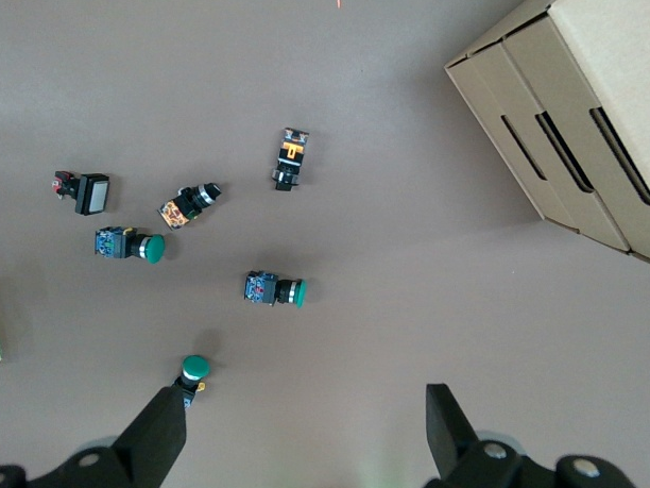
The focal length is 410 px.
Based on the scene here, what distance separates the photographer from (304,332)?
23.27 inches

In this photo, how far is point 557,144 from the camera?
1.192 ft

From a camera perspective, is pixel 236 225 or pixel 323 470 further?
pixel 323 470

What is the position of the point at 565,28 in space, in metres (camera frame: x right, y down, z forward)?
(0.154, -0.138, 0.256)

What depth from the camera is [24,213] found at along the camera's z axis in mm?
546

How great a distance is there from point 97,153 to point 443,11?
461 mm

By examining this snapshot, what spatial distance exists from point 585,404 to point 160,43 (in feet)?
2.567

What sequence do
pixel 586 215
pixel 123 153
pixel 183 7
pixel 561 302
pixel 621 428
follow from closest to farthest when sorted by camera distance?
pixel 586 215, pixel 183 7, pixel 123 153, pixel 561 302, pixel 621 428

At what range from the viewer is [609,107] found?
26.9 cm

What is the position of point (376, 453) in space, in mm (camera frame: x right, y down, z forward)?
(82, 332, 647)

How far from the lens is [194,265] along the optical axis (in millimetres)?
564

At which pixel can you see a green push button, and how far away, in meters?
(193,368), 0.577 meters

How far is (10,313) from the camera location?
585 mm

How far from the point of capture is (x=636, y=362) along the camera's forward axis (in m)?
0.601

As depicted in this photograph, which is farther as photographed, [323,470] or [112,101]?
[323,470]

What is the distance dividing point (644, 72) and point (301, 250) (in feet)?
1.313

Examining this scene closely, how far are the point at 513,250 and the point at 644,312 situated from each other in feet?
0.731

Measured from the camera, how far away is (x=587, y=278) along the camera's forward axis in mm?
566
